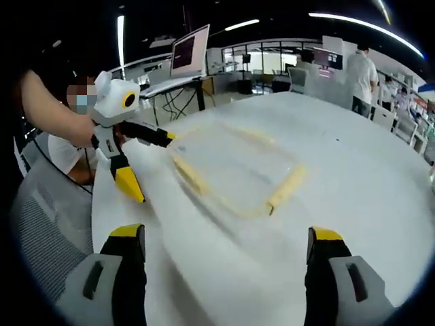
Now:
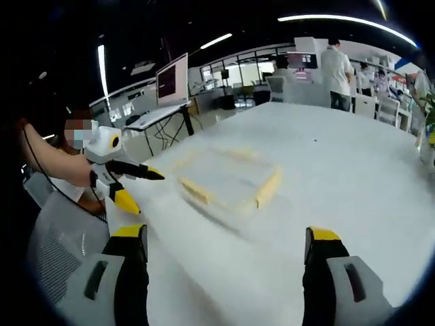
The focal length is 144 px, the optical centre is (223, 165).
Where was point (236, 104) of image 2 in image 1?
[253, 90]
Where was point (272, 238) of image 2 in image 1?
[279, 251]
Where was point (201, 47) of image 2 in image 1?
[225, 29]
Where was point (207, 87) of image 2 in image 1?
[226, 69]
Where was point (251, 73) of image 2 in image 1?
[273, 62]
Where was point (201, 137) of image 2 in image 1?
[213, 113]
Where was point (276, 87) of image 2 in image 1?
[298, 80]
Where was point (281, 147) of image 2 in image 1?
[301, 139]
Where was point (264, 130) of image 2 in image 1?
[282, 117]
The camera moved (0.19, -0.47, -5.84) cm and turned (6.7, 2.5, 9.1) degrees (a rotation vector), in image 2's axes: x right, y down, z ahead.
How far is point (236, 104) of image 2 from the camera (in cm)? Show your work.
Match in image 1: (253, 90)
Lens distortion: too large to triangulate
Estimated depth ≈ 467.2 cm
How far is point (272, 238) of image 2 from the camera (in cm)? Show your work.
Match in image 1: (279, 251)
Lens distortion: too large to triangulate
Estimated depth ≈ 18.7 cm
